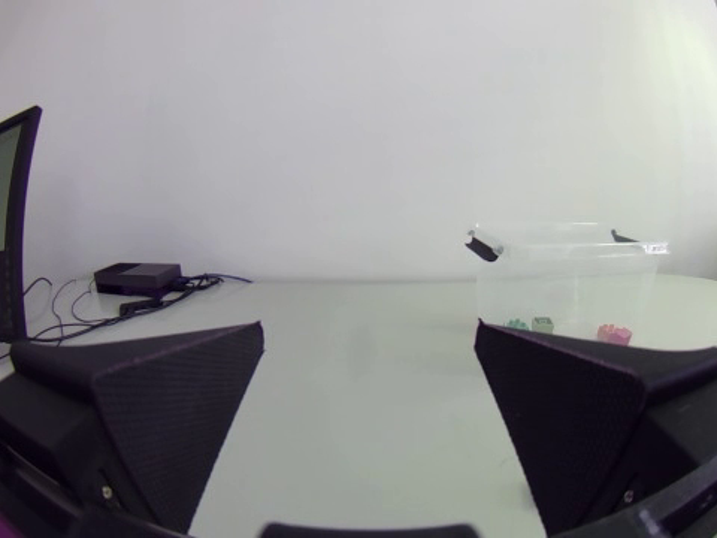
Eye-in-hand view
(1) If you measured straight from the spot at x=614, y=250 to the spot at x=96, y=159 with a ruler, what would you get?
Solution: 125.1 centimetres
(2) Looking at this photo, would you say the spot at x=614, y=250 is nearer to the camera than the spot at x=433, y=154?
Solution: Yes
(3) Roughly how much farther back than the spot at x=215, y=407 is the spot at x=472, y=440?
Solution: 22.2 centimetres
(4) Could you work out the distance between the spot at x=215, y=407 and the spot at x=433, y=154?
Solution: 74.9 centimetres
